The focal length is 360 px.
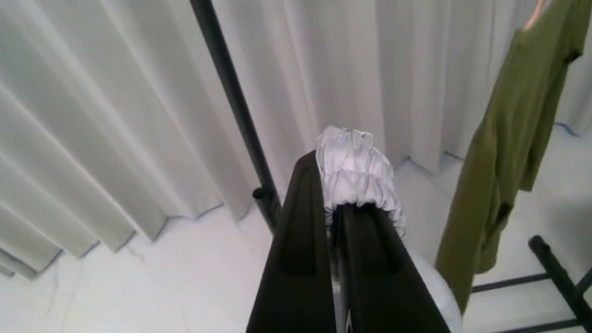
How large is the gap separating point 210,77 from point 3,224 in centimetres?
99.0

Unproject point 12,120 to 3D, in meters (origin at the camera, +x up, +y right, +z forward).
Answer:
(0.138, -0.843, 1.042)

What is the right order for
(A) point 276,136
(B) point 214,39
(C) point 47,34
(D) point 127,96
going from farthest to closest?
(A) point 276,136, (D) point 127,96, (C) point 47,34, (B) point 214,39

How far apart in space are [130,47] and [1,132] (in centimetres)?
50.0

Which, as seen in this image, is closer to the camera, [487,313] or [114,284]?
[487,313]

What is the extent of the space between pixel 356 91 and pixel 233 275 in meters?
0.786

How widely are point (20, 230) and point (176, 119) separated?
83.0 centimetres

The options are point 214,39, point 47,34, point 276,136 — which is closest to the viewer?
point 214,39

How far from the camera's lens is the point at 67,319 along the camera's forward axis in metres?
1.293

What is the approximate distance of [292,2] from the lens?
93.5 centimetres

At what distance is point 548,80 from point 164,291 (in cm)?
130.1

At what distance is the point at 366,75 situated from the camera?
3.719 ft

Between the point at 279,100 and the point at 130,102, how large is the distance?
46.6 cm

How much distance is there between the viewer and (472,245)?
1.401ft

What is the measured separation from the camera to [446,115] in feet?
4.161

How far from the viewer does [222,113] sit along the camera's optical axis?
119.1cm

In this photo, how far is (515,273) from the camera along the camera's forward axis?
111.0 cm

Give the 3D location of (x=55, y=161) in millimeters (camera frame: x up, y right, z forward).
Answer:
(18, -805, 1174)

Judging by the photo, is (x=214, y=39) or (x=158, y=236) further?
(x=158, y=236)

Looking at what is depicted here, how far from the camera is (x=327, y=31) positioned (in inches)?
40.63

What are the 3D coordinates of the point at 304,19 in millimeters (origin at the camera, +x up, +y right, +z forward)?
(403, 25, 975)

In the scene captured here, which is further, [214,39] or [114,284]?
[114,284]

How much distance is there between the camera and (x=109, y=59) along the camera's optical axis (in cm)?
99.0
